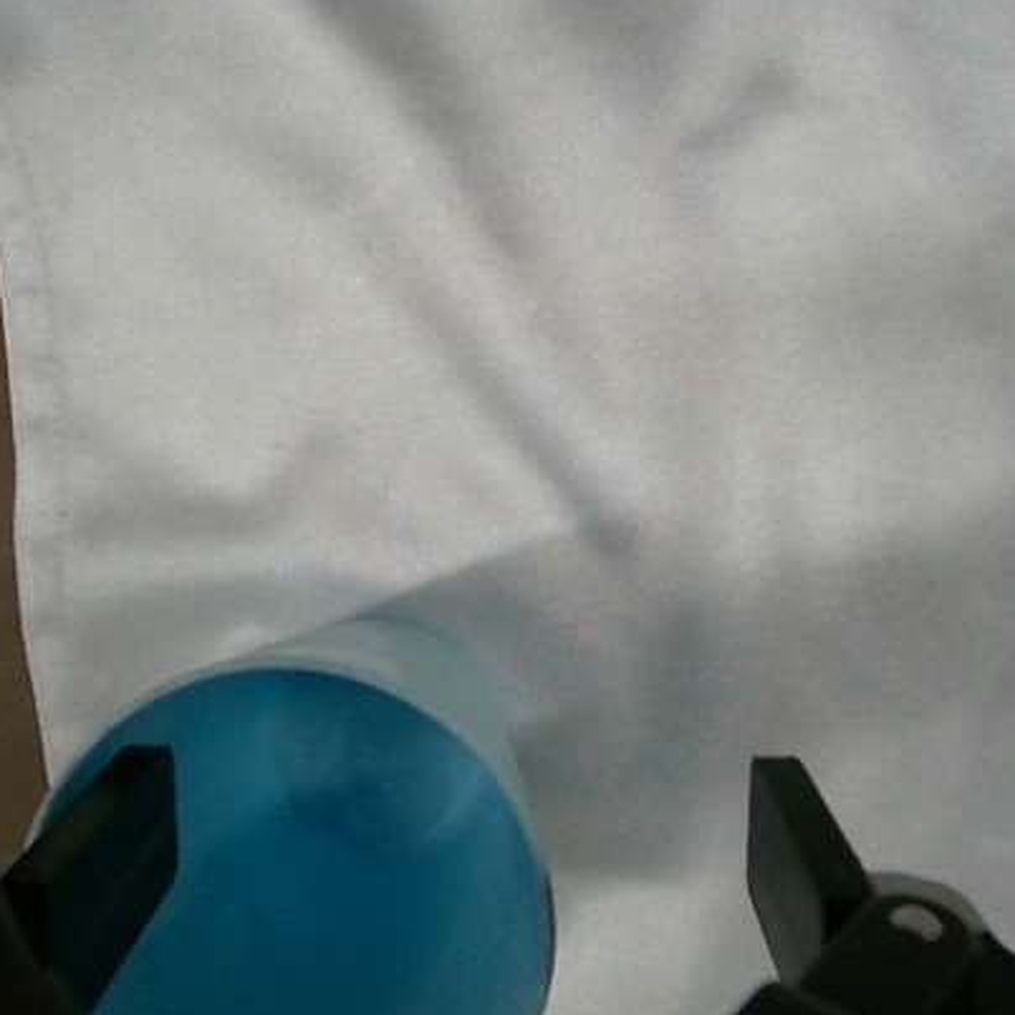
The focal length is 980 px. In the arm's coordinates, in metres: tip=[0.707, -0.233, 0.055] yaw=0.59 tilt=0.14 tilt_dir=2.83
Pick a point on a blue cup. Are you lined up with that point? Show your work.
Blue cup: pixel (362, 872)
Where the gripper would land: (491, 736)
Error right in the picture: about -0.029 m
Error up in the picture: about -0.033 m
Picture right, in the arm's axes = (cos(yaw), sin(yaw)) = (cos(0.59), sin(0.59)) = (0.831, 0.556)
Picture up, in the arm's axes = (-sin(yaw), cos(yaw)) = (-0.556, 0.831)
Move = error right * picture right + error up * picture up = -0.029 * (0.831, 0.556) + (-0.033) * (-0.556, 0.831) = (-0.006, -0.044) m
New position = tip + move = (0.707, -0.233) + (-0.006, -0.044) = (0.701, -0.277) m
Distance to move = sqrt((-0.006)^2 + (-0.044)^2) = 0.044 m
Lined up (within 0.02 m)? 0.044 >= 0.02, so no
